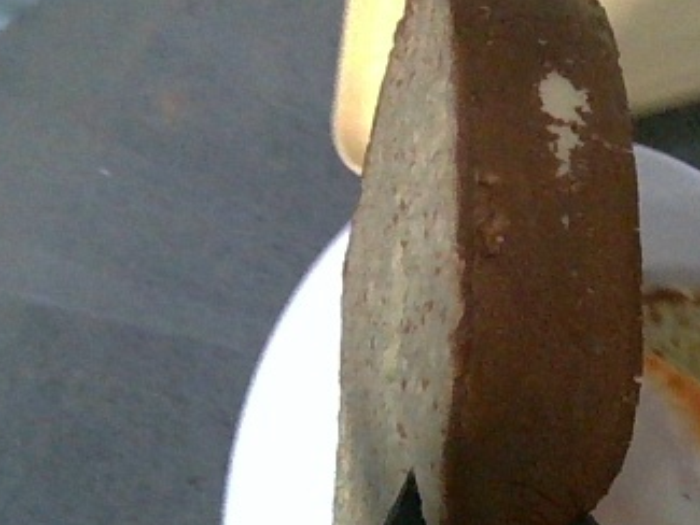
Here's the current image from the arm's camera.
Of point (117,461) and point (528,250), the camera is closer to point (528,250).
From where the picture was taken, point (395,229) is about 4.4 inches away.
The estimated depth of point (658,41) from the camera is 9.5 inches.
Looking through the camera, point (660,125) is about 9.2 inches away.
Going straight from point (658,41) to point (660,125) covers 1.0 inches.
Checking point (617,418) against point (102,334), the farther from the camera turns out to be point (102,334).
